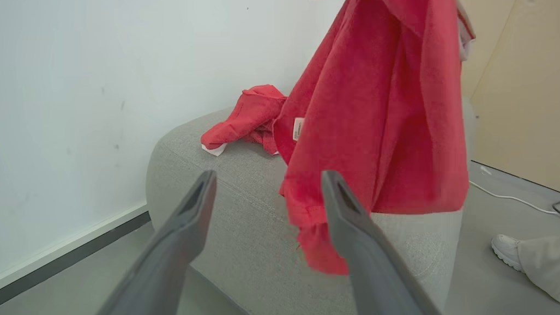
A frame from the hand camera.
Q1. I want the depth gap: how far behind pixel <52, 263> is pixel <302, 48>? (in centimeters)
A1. 53.1 cm more distance.

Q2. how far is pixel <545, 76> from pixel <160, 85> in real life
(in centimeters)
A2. Around 147.0 cm, point to point.

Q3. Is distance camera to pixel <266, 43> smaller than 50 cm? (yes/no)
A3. No.

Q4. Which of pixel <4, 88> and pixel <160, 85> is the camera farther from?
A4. Pixel <160, 85> is further away.

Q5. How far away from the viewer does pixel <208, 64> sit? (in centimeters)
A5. The camera is 71.3 cm from pixel <208, 64>.

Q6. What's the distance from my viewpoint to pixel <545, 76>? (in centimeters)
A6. Around 109.1 cm.

